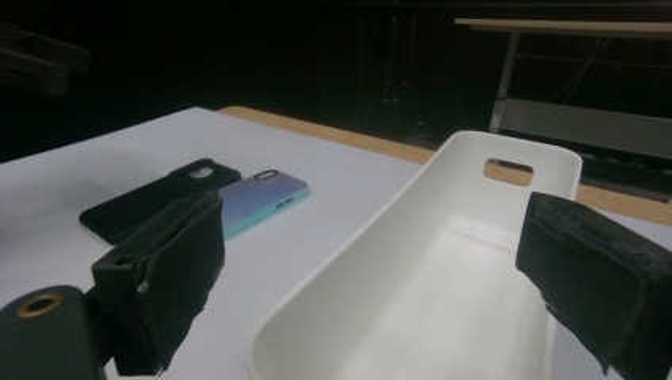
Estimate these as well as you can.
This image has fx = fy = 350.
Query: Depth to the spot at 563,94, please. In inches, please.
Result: roughly 64.1 in
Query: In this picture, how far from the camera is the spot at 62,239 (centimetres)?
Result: roughly 33.6 cm
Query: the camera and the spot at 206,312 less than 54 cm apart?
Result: yes
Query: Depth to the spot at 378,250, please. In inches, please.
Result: roughly 8.3 in
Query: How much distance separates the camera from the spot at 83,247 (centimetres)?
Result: roughly 32.5 cm
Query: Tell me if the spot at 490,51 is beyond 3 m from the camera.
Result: no
